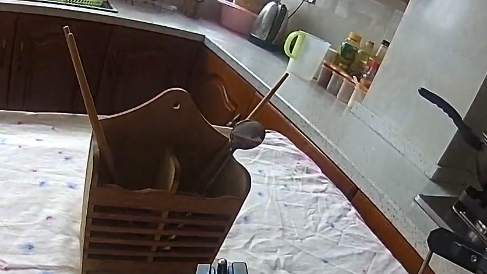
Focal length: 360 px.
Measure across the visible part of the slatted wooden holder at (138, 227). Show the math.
Physical size ≈ 18.7 cm
Edges: (163, 92), (166, 273)
Apparent size = sqrt((166 - 163)^2 + (273 - 92)^2) = 181 px
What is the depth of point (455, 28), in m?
0.759
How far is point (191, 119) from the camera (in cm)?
34.9
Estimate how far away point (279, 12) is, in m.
1.399
